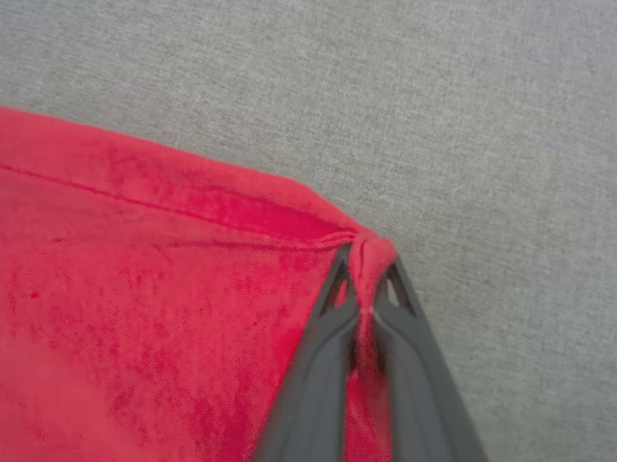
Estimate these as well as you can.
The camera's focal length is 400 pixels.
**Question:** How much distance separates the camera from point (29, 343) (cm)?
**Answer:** Looks like 15.8 cm.

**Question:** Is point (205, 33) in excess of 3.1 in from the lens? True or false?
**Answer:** True

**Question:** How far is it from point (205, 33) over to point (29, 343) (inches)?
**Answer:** About 5.8 in apart.

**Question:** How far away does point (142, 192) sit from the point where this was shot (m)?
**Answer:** Roughly 0.164 m from the viewpoint.

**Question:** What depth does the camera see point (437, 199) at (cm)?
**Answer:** Somewhere near 16.6 cm.

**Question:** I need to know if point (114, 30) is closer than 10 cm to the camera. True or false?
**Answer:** False

